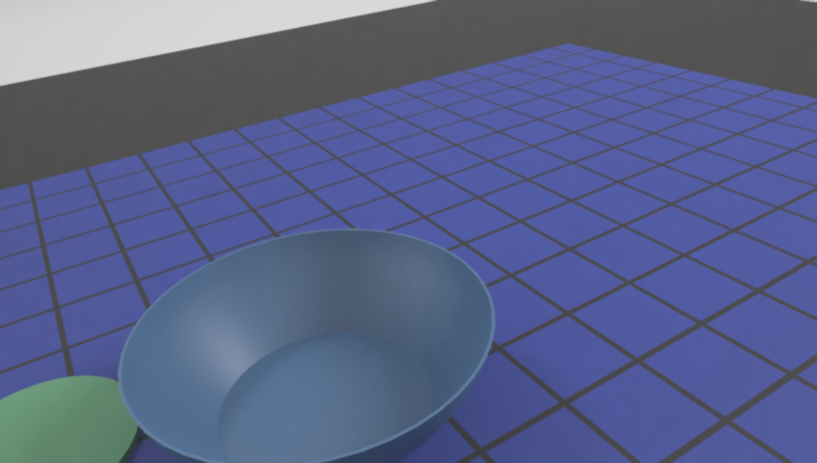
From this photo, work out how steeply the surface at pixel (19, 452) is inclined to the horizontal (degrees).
0°.
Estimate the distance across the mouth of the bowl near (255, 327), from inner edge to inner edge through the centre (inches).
6.3 in.
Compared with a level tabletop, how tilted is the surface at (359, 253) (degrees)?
66°.
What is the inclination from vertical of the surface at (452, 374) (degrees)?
36°.
